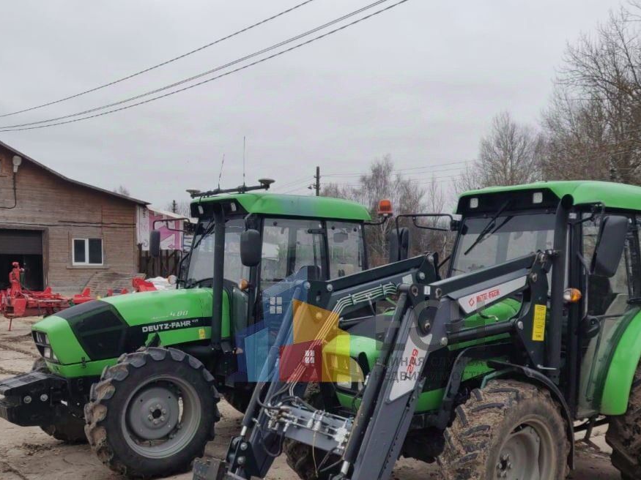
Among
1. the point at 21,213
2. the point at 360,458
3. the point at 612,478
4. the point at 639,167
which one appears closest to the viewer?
the point at 360,458

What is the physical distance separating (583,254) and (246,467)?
2642mm

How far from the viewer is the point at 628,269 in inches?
188

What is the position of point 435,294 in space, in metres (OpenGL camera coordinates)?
(0.65, -0.31, -3.68)

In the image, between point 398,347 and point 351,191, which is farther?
point 351,191

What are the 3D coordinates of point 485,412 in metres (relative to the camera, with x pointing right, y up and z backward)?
(0.90, -0.94, -3.53)

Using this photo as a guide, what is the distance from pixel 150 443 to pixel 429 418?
2.58 metres

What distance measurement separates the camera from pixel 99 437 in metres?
5.08

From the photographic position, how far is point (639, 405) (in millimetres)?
4264

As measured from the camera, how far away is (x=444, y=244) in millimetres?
6012

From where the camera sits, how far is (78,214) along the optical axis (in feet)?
75.2

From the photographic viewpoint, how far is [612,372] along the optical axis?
14.2 ft

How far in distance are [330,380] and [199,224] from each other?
9.94 ft

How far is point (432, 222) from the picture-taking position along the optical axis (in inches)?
230

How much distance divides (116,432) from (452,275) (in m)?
2.86

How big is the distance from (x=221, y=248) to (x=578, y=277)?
3.24m

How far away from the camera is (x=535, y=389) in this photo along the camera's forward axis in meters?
3.78

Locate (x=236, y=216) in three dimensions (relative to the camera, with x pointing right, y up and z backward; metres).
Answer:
(-0.82, 0.23, -6.50)

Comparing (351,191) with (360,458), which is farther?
(351,191)

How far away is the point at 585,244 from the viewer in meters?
4.48

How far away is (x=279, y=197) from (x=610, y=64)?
13.7m

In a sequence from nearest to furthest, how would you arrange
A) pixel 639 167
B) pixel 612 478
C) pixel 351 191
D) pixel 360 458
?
pixel 360 458, pixel 612 478, pixel 639 167, pixel 351 191

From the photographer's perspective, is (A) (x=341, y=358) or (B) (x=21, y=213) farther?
(B) (x=21, y=213)
